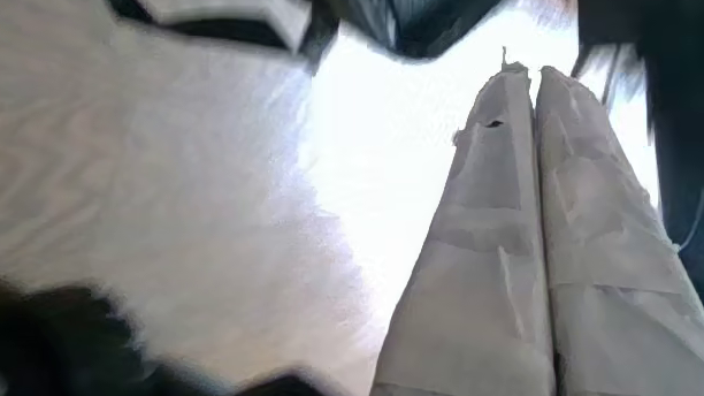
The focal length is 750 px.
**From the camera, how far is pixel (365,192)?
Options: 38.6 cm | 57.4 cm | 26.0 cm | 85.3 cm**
85.3 cm

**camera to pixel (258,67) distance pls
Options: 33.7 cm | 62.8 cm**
62.8 cm

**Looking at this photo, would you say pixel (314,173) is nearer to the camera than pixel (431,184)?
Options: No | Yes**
Yes

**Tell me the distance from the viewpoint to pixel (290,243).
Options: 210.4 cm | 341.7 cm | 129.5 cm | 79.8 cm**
79.8 cm

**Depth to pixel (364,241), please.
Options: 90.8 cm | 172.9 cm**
90.8 cm

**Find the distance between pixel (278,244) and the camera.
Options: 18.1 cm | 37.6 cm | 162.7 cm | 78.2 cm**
78.2 cm

